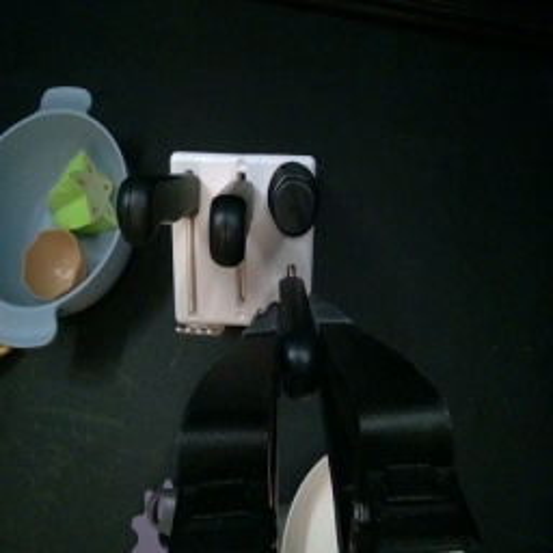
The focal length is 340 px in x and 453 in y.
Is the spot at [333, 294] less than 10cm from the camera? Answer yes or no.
No
